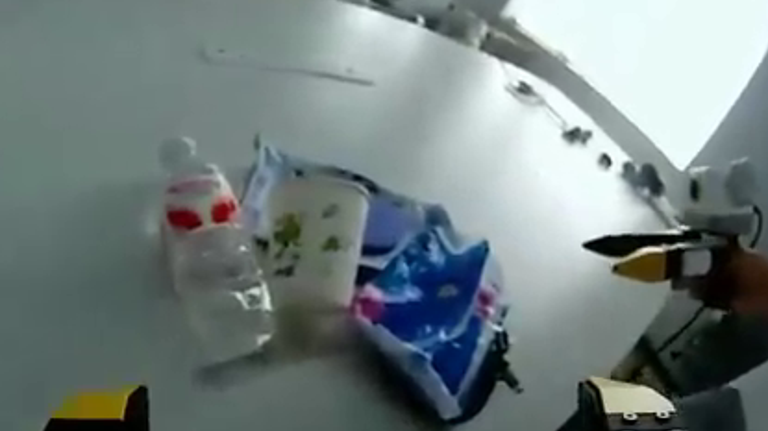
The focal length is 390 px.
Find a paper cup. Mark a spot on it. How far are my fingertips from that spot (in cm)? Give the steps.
Where the fingertips would meet: at (344, 375), depth ≈ 12.4 cm
Paper cup: at (317, 215), depth ≈ 24.8 cm
Forward = object depth - fingertip depth = 24.8 - 12.4 = 12.4 cm
Right of the fingertips ≈ -2.0 cm
Down from the fingertips ≈ -5.6 cm
Distance = sqrt(forward^2 + right^2 + down^2) = sqrt(12.4^2 + (-2.0)^2 + (-5.6)^2) = 13.8 cm
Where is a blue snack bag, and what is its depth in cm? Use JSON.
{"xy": [432, 307], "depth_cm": 27.2}
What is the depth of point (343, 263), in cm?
24.4
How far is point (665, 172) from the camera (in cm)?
174.5
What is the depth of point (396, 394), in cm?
25.7
